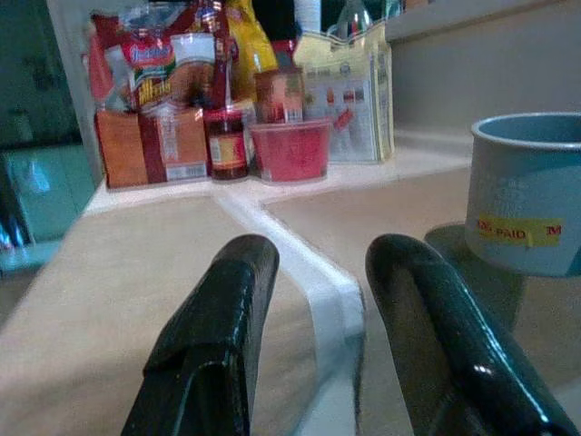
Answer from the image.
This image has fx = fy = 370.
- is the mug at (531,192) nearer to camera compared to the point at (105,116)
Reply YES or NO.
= YES.
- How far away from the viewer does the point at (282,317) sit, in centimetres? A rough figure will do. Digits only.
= 23
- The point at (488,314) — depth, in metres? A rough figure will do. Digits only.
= 0.06
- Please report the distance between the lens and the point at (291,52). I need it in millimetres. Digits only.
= 666
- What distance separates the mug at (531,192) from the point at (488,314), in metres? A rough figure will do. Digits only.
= 0.18
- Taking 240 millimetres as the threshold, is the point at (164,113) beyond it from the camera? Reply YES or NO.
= YES.
